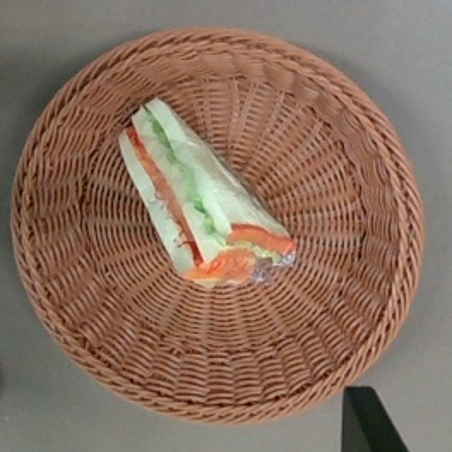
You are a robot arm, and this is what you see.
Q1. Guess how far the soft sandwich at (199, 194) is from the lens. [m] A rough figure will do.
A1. 0.44 m.

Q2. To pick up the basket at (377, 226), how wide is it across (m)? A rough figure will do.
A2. 0.29 m.

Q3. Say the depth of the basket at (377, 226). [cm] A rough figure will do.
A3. 48 cm.

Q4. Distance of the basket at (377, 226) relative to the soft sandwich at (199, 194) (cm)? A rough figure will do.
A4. 14 cm.

